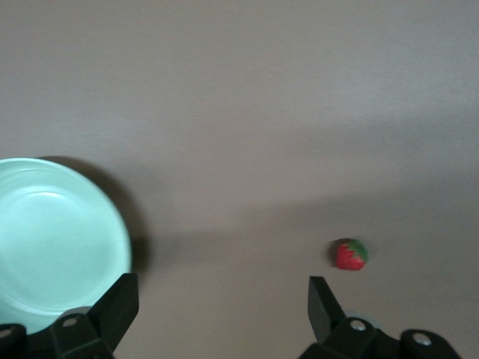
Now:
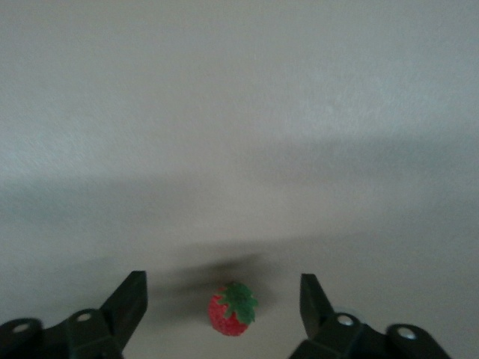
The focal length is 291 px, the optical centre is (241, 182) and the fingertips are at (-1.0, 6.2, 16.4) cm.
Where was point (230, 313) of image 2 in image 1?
[358, 256]
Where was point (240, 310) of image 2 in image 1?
[362, 254]
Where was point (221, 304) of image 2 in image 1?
[349, 250]
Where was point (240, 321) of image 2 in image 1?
[363, 261]
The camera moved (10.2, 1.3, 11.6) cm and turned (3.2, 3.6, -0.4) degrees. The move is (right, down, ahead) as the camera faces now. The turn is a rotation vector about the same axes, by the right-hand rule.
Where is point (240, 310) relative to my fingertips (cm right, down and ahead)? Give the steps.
In image 1: (362, 254)
Lens distortion: small
With the camera's turn undone = (362, 254) rotated by (-3.2, -3.6, 0.4) degrees = (342, 270)
Shift in x = 342 - 240 = 102 px
Pixels from centre = 342 - 241 = 101 px
Depth = (focal length * move right - pixels from centre * move ahead) / shift = (291 * 10.2 - 101 * 11.6) / 102 = (2968.2 - 1171.6) / 102 = 1796.6 / 102 = 17.6 cm
Right of the camera = (x - centre x) * depth / focal length = (240 - 241) * 17.6 / 291 = -0.1 cm
Down from the camera = (y - centre y) * depth / focal length = (310 - 182) * 17.6 / 291 = 7.7 cm
Offset = (right, down, depth) - fingertips = (-0.1, 7.7, 17.6) - (-1.0, 6.2, 16.4) = (0.9, 1.5, 1.2) cm
Between the fingers? maybe
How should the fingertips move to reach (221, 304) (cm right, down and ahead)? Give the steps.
In image 1: (349, 250)
Lens distortion: small
With the camera's turn undone = (349, 250) rotated by (-3.2, -3.6, 0.4) degrees = (330, 266)
Shift in x = 330 - 221 = 109 px
Pixels from centre = 330 - 241 = 89 px
Depth = (focal length * move right - pixels from centre * move ahead) / shift = (291 * 10.2 - 89 * 11.6) / 109 = (2968.2 - 1032.4) / 109 = 1935.8 / 109 = 17.8 cm
Right of the camera = (x - centre x) * depth / focal length = (221 - 241) * 17.8 / 291 = -1.2 cm
Down from the camera = (y - centre y) * depth / focal length = (304 - 182) * 17.8 / 291 = 7.5 cm
Offset = (right, down, depth) - fingertips = (-1.2, 7.5, 17.8) - (-1.0, 6.2, 16.4) = (-0.2, 1.3, 1.4) cm
Between the fingers? maybe
